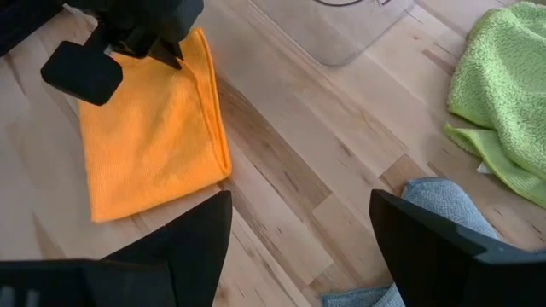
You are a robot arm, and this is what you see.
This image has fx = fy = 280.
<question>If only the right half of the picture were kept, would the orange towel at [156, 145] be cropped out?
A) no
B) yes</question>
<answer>B</answer>
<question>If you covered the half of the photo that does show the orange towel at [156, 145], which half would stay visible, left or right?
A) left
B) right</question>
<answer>B</answer>
